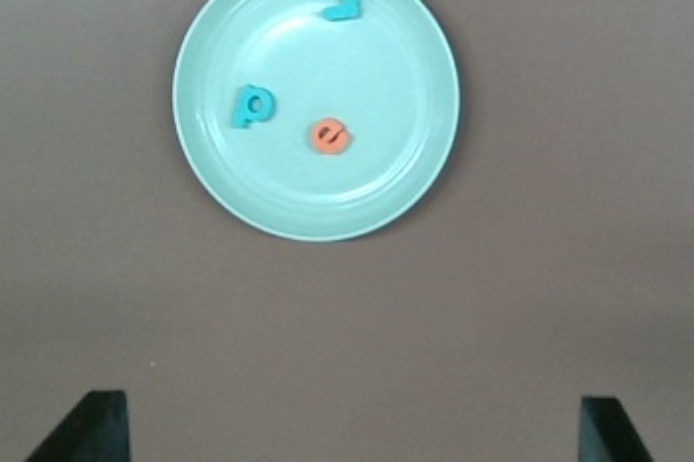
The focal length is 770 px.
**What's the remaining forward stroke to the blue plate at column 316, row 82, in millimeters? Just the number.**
392

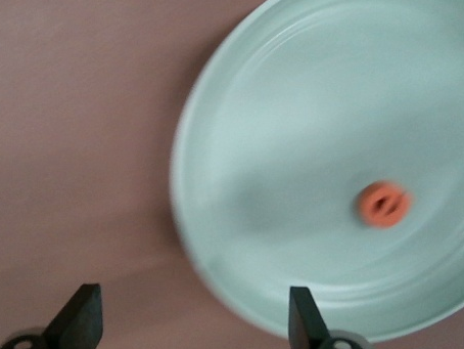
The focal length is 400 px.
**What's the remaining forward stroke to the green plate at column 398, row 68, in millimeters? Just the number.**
49

